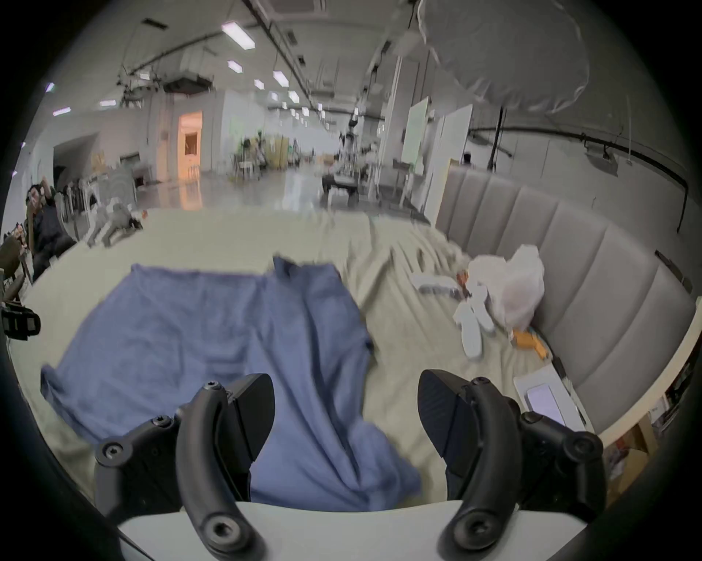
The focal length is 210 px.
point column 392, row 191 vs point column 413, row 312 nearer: point column 413, row 312
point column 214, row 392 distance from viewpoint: 1.9 inches
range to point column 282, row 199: 127.1 inches
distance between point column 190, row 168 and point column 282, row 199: 188.2 inches
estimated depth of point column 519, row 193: 18.6 inches
